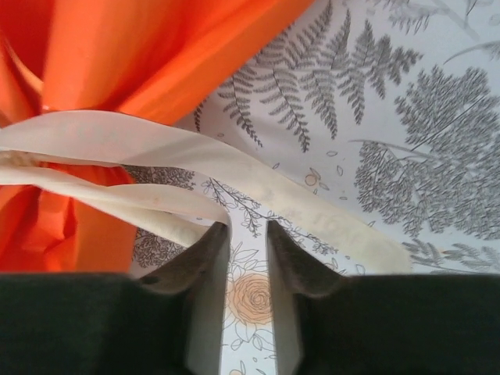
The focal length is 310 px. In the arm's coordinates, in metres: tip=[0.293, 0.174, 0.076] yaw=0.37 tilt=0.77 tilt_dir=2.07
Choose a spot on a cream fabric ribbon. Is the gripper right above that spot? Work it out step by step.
Cream fabric ribbon: at (72, 137)
Going straight down, the gripper lands at: (259, 205)
Error right in the image ~ -0.083 m
Error up in the image ~ 0.042 m
Image right, in the arm's axes = (cos(yaw), sin(yaw)) = (cos(0.37), sin(0.37)) = (0.932, 0.362)
Image up, in the arm's axes = (-sin(yaw), cos(yaw)) = (-0.362, 0.932)
Move = error right * image right + error up * image up = -0.083 * (0.932, 0.362) + 0.042 * (-0.362, 0.932) = (-0.093, 0.009) m
New position = tip + move = (0.293, 0.174) + (-0.093, 0.009) = (0.200, 0.183) m
Distance to move = sqrt((-0.093)**2 + 0.009**2) = 0.093 m
Lined up (within 0.02 m)? 0.093 >= 0.02, so no
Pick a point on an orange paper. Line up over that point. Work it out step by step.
Orange paper: at (146, 58)
Going straight down, the gripper lands at: (259, 205)
Error right in the image ~ -0.056 m
Error up in the image ~ 0.084 m
Image right, in the arm's axes = (cos(yaw), sin(yaw)) = (cos(0.37), sin(0.37)) = (0.932, 0.362)
Image up, in the arm's axes = (-sin(yaw), cos(yaw)) = (-0.362, 0.932)
Move = error right * image right + error up * image up = -0.056 * (0.932, 0.362) + 0.084 * (-0.362, 0.932) = (-0.083, 0.058) m
New position = tip + move = (0.293, 0.174) + (-0.083, 0.058) = (0.210, 0.232) m
Distance to move = sqrt((-0.083)**2 + 0.058**2) = 0.101 m
Lined up already (within 0.02 m)? 0.101 >= 0.02, so no
